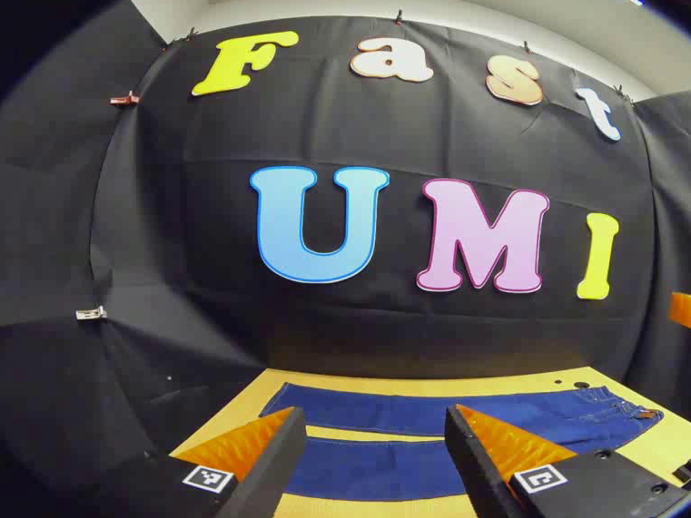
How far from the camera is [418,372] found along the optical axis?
2.496 feet

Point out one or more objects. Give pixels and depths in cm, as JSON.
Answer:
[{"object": "jeans", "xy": [431, 418], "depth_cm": 57.6}]

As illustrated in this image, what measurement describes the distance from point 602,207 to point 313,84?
38.53 inches

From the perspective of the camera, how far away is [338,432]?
1.735 ft

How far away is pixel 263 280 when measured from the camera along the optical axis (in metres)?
0.742

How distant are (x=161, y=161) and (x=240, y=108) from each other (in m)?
0.297

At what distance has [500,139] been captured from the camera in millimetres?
670

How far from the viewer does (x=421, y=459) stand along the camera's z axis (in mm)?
418

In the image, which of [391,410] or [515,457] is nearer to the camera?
[515,457]

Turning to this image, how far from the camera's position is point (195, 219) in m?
0.726

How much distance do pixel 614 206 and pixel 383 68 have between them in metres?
0.888

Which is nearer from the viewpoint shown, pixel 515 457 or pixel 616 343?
pixel 515 457

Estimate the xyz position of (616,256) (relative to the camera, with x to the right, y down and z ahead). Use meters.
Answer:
(0.919, -0.033, 0.674)

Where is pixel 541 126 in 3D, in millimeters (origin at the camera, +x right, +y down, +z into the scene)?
(585, -485, 659)

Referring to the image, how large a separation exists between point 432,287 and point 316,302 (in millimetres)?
303

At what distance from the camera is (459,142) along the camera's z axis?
2.229 feet

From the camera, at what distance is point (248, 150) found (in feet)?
2.279
